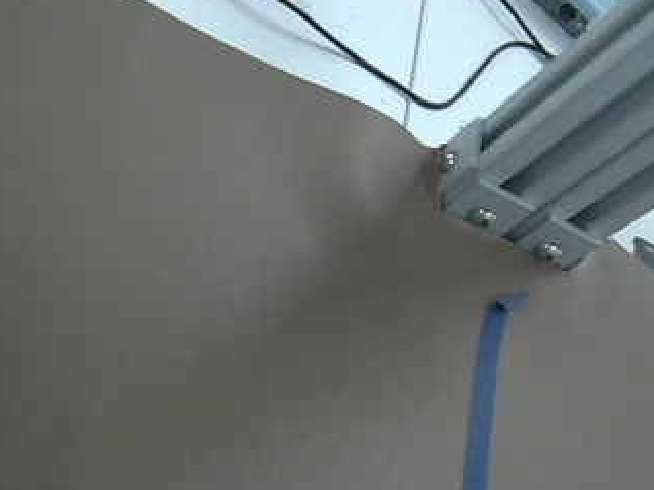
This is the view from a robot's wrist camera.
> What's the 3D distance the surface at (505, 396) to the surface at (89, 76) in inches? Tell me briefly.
My estimate is 7.3 inches.
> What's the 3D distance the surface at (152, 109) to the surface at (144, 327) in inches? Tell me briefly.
My estimate is 3.2 inches.
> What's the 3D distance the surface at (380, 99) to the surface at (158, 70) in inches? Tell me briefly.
My estimate is 9.5 inches.
